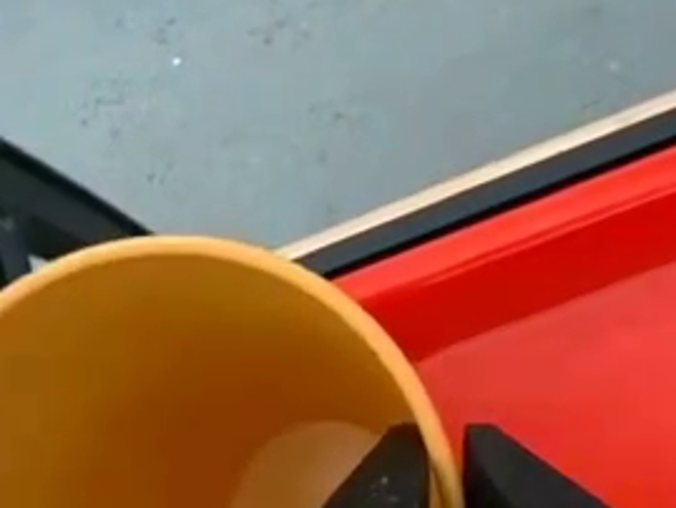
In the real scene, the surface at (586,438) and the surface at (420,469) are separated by 10.7cm, point to point.
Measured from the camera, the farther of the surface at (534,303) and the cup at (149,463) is the surface at (534,303).
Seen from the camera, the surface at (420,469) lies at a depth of 8.9cm.
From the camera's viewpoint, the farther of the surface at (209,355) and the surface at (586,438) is the surface at (586,438).
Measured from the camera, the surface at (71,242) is 24.8cm away.
